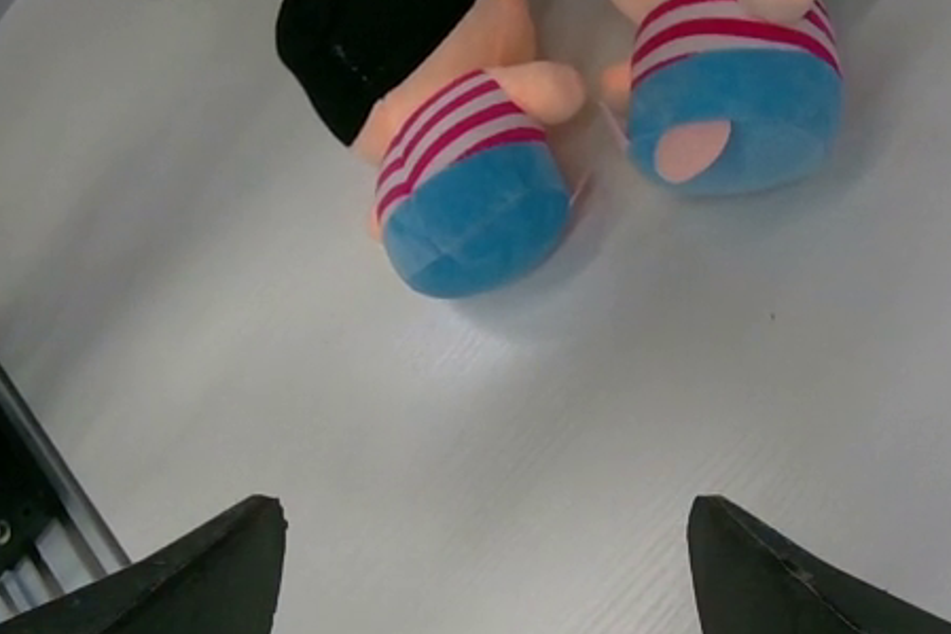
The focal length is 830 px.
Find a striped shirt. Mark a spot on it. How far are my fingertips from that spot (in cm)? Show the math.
Where the fingertips would meet: at (485, 512), depth ≈ 14.9 cm
Striped shirt: at (471, 117), depth ≈ 33.1 cm
Forward = object depth - fingertip depth = 33.1 - 14.9 = 18.2 cm
Right of the fingertips ≈ -1.0 cm
Down from the fingertips ≈ -13.2 cm
Distance = √(forward² + right² + down²) = √(18.2² + (-1.0)² + (-13.2)²) = 22.5 cm
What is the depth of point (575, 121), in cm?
39.5
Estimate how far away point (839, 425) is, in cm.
32.5
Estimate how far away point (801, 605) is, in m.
0.095
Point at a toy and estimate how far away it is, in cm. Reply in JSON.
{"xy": [405, 26], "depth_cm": 33.4}
